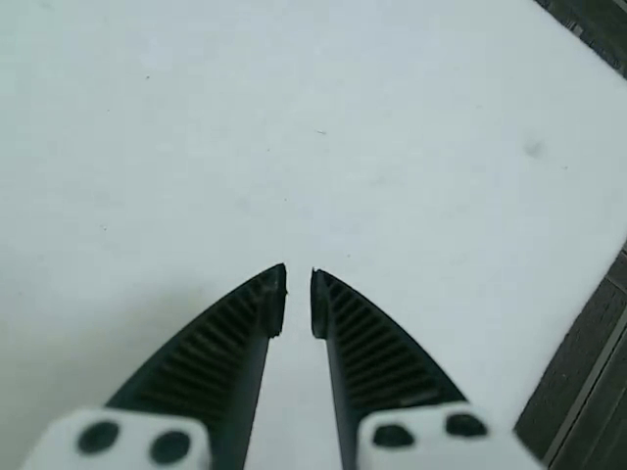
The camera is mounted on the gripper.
point [82, 108] camera range (inches)	7.2
distance camera to point [492, 343] (inches)	8.3
nearer the camera, point [54, 142] or point [367, 411]	point [367, 411]
viewer distance to point [147, 216] (inches)	7.5
point [444, 386] camera depth (inches)	3.5
point [493, 371] z distance from camera (inches)	8.3
